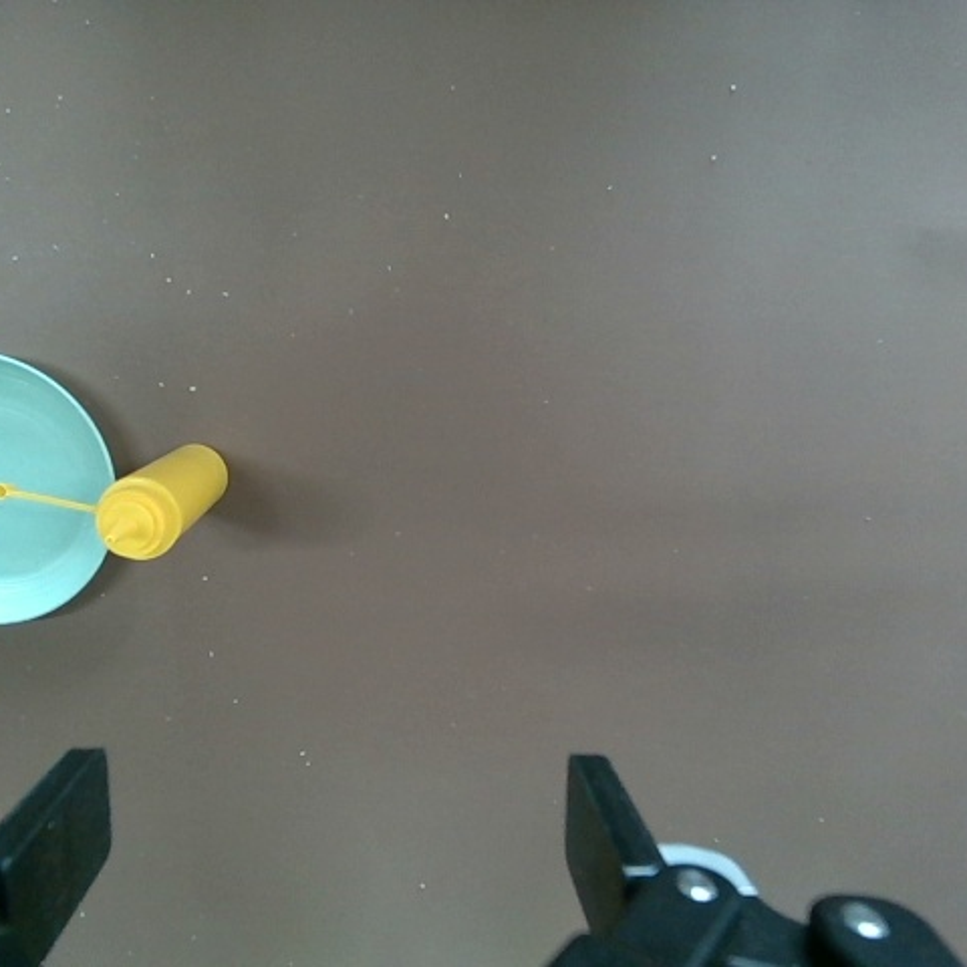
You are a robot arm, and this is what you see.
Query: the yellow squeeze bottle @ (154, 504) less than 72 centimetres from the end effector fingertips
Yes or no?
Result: yes
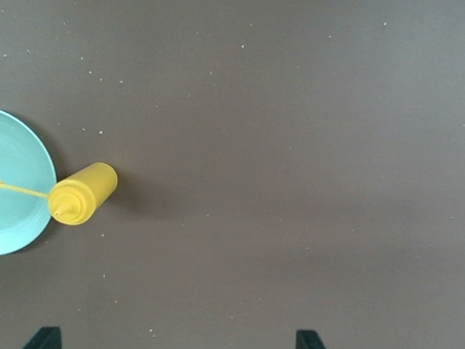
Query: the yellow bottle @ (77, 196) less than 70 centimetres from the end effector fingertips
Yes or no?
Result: yes
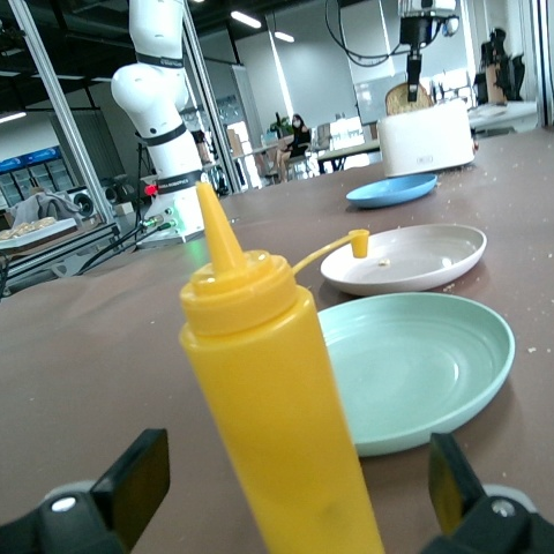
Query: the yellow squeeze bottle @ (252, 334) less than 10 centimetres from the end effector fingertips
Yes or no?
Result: yes
